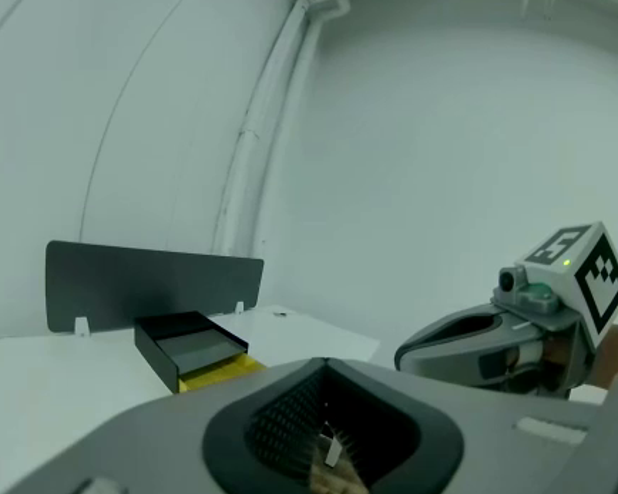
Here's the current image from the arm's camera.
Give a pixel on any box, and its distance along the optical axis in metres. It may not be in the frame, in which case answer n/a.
(191, 343), 0.48 metres
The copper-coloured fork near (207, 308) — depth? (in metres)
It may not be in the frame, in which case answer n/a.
n/a
